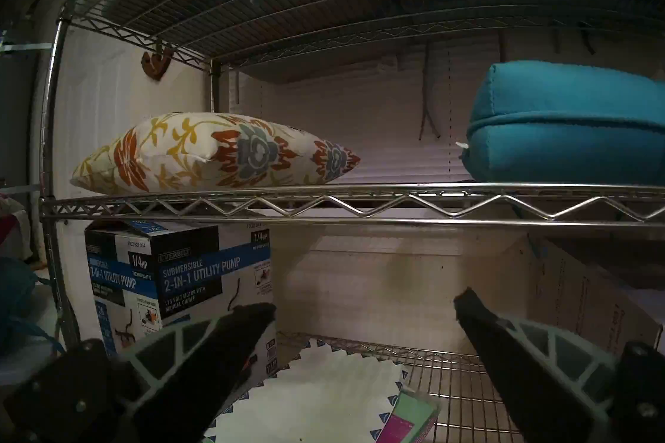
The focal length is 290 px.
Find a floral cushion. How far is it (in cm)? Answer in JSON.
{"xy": [173, 150], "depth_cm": 28.6}
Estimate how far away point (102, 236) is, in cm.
37.0
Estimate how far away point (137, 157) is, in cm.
31.2
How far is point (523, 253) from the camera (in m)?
0.649
